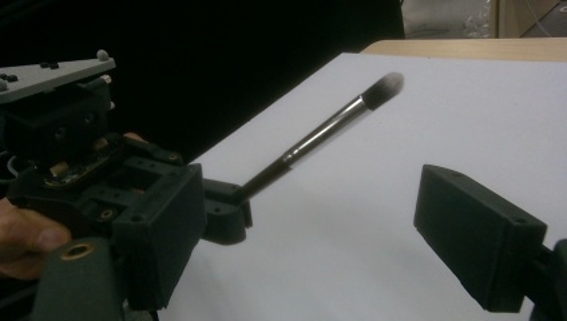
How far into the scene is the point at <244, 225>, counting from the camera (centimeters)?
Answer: About 15.5 centimeters.
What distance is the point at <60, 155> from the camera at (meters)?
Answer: Around 0.166 meters.
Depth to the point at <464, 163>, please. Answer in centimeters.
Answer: Maybe 27.6 centimeters.
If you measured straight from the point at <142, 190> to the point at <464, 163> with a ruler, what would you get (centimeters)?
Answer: Estimated: 27.9 centimeters.
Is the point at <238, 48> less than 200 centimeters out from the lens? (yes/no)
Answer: yes
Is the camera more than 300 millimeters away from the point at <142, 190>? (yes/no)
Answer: no
